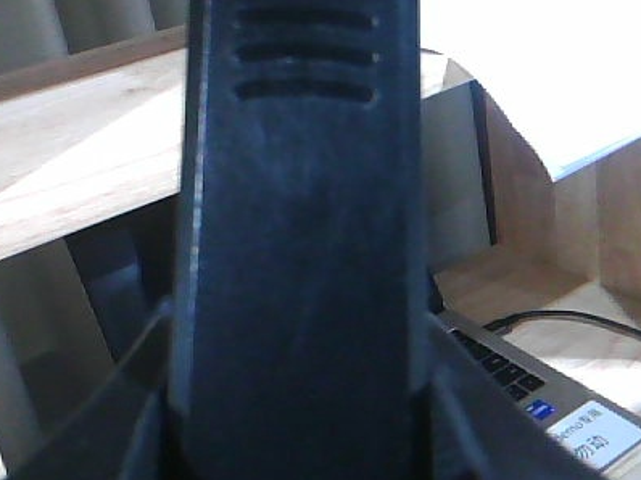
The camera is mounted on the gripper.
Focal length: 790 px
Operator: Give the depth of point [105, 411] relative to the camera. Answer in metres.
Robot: 0.09 metres
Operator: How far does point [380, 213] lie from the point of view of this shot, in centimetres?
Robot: 10 centimetres
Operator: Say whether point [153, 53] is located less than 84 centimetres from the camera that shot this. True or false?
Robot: True
